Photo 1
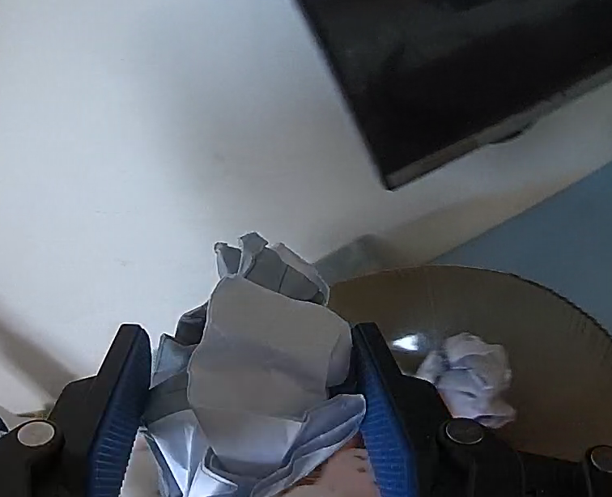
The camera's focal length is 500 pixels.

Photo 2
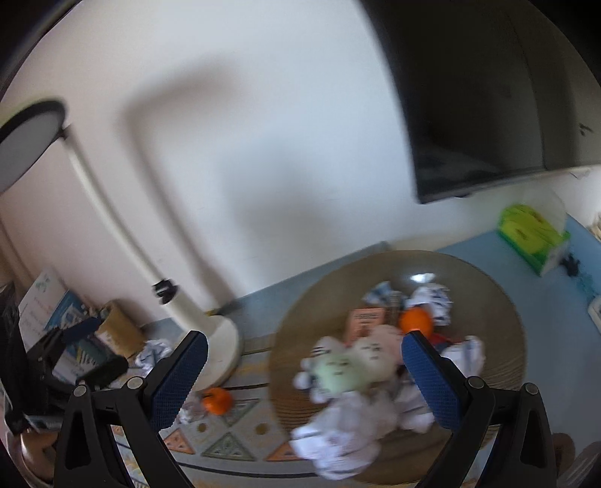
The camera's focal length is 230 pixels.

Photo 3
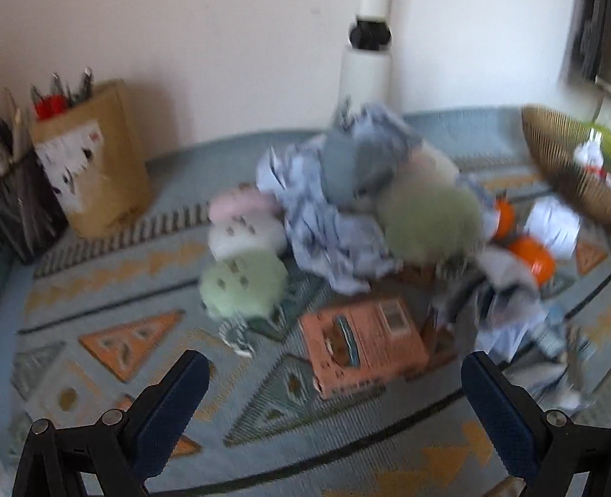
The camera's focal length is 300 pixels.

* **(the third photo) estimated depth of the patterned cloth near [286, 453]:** 11.8 cm.
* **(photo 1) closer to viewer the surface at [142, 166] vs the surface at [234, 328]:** The surface at [234, 328].
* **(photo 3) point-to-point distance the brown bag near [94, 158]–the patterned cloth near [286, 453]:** 23.4 cm.
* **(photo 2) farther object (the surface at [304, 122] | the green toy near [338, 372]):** The surface at [304, 122].
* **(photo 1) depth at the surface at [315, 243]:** 36.2 cm.
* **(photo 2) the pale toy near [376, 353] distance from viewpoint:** 22.1 cm.
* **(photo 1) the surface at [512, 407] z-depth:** 26.3 cm.
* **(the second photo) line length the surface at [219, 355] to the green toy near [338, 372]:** 23.9 cm.
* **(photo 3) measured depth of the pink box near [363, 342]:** 13.9 cm.
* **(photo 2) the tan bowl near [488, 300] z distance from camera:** 21.9 cm.
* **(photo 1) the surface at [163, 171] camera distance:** 30.2 cm.
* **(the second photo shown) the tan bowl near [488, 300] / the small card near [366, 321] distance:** 16.9 cm.
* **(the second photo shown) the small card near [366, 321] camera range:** 29.4 cm.
